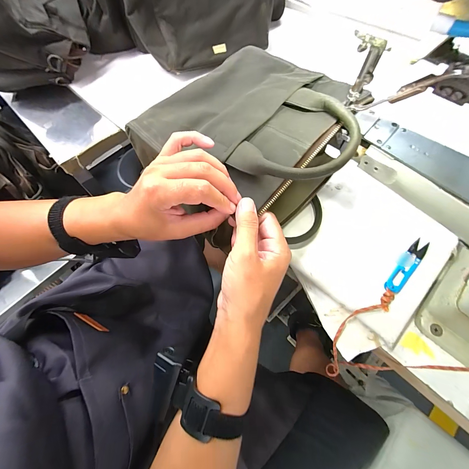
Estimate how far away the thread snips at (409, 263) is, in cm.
33.5
